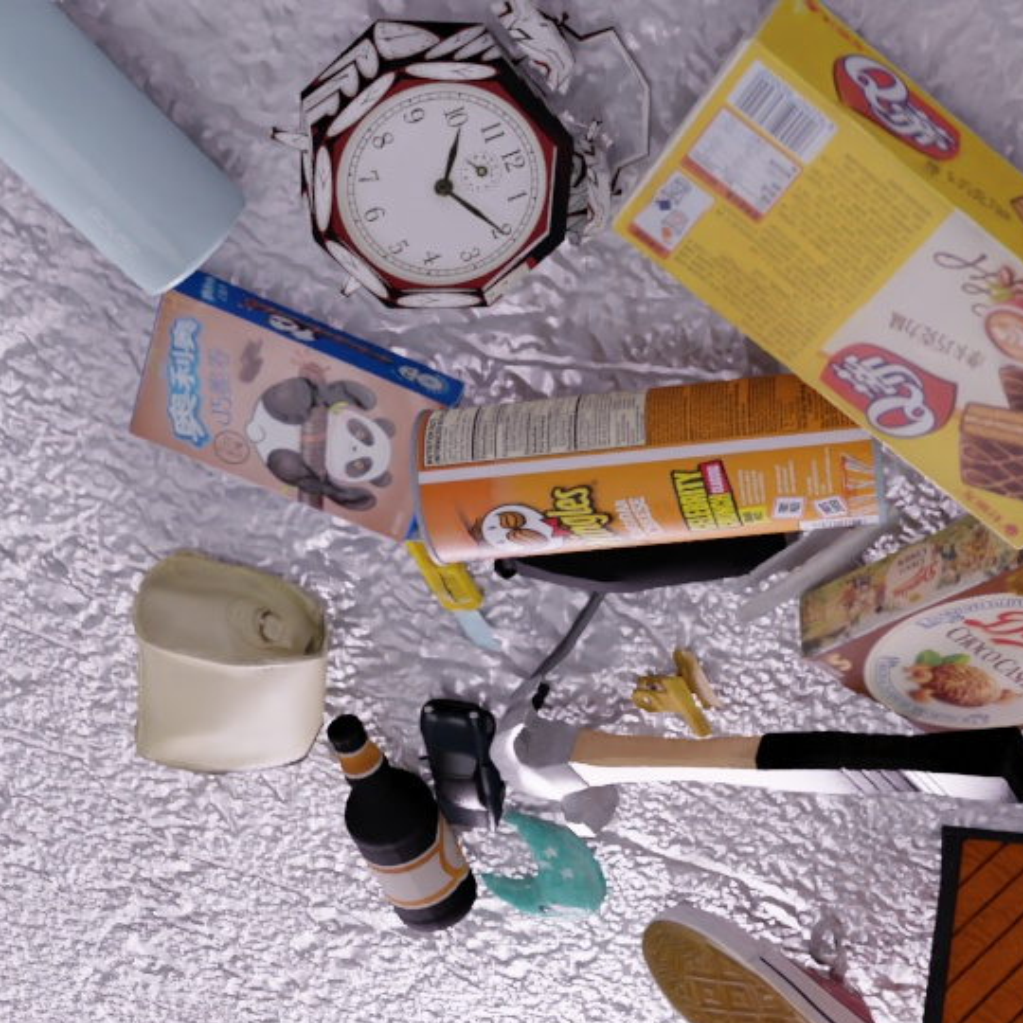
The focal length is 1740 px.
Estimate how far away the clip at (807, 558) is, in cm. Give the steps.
Edge pixels: (739, 606), (898, 512)
True span ≈ 9.5 cm
Apparent span = sqrt((898 - 739)^2 + (606 - 512)^2) = 185 px
Depth = focal length * true span / apparent span = 1740 * 9.5 / 185 = 89.4 cm
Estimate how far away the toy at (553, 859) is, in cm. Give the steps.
Edge pixels: (508, 812), (595, 911)
True span ≈ 8.9 cm
Apparent span = sqrt((595 - 508)^2 + (911 - 812)^2) = 132 px
Depth = focal length * true span / apparent span = 1740 * 8.9 / 132 = 117.3 cm
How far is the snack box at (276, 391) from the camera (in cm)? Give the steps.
Edge pixels: (145, 359), (413, 469)
True span ≈ 14.6 cm
Apparent span = sqrt((413 - 145)^2 + (469 - 359)^2) = 290 px
Depth = focal length * true span / apparent span = 1740 * 14.6 / 290 = 87.6 cm
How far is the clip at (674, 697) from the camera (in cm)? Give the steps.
Edge pixels: (631, 694), (711, 732)
True span ≈ 5.1 cm
Apparent span = sqrt((711 - 631)^2 + (732 - 694)^2) = 89 px
Depth = focal length * true span / apparent span = 1740 * 5.1 / 89 = 99.7 cm
